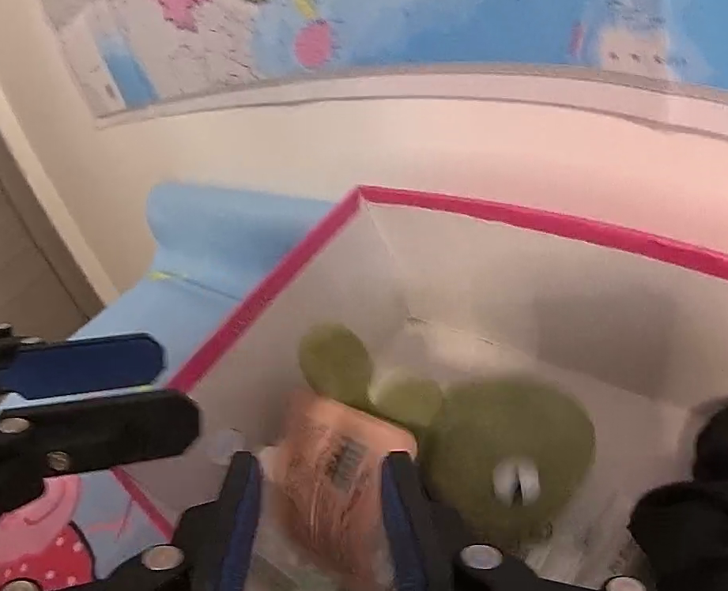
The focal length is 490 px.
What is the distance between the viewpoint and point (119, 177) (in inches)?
26.96

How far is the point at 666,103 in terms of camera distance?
159 mm

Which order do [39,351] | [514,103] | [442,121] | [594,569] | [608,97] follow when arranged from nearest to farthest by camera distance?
[39,351]
[594,569]
[608,97]
[514,103]
[442,121]

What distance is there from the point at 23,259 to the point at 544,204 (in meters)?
1.399

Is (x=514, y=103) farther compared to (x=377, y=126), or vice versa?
(x=377, y=126)

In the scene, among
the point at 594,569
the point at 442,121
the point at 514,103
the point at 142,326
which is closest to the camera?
the point at 594,569

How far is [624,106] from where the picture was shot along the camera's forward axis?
17.5 centimetres

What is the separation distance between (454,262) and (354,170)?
121 mm

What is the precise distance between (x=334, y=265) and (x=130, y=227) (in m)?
0.720

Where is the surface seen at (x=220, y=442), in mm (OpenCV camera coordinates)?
(-64, 66, 204)

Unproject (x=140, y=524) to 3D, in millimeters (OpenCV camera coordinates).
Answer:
(-129, 132, 239)

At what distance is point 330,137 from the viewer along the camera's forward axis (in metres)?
0.318

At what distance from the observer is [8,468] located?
79 mm

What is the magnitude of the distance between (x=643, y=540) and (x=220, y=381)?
0.177m

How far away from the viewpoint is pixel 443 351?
0.892 feet

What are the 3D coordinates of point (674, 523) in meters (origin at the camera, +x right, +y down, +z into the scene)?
(0.108, 0.073, 0.128)

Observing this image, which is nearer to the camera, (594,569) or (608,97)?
(594,569)

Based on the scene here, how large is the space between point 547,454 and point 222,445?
0.454 ft

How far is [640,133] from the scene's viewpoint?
177 mm

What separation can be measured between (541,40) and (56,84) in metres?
0.783

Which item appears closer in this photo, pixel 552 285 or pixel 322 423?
pixel 322 423

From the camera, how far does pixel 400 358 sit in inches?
10.95

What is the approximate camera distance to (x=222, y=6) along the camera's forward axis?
0.957ft
